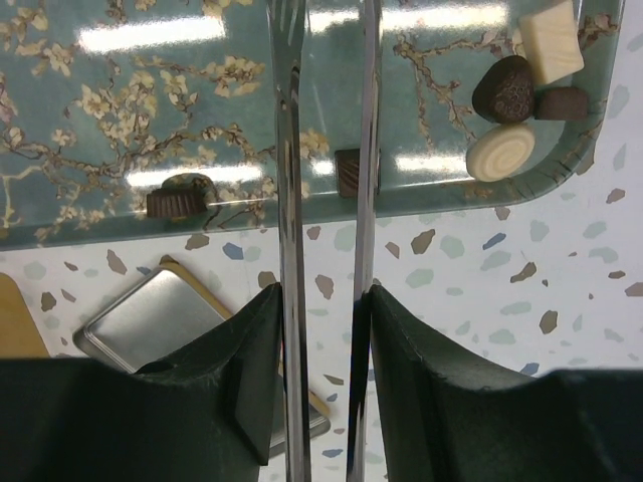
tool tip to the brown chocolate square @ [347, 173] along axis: 9 cm
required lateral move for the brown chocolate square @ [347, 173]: right
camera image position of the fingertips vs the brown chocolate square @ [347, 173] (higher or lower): lower
